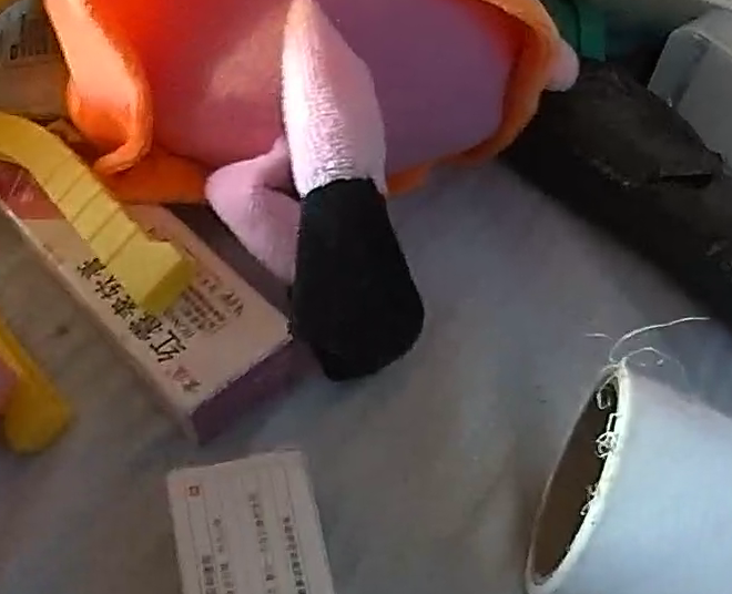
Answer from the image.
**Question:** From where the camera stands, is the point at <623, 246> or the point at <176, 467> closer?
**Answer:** It looks like the point at <176, 467> is nearer.

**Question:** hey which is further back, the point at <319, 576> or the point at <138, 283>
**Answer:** The point at <138, 283> lies farther out.

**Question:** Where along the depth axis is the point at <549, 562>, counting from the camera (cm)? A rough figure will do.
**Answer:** About 10 cm from the camera.

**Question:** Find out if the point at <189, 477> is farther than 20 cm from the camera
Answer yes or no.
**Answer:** no

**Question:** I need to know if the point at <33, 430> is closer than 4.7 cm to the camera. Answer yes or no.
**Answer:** no

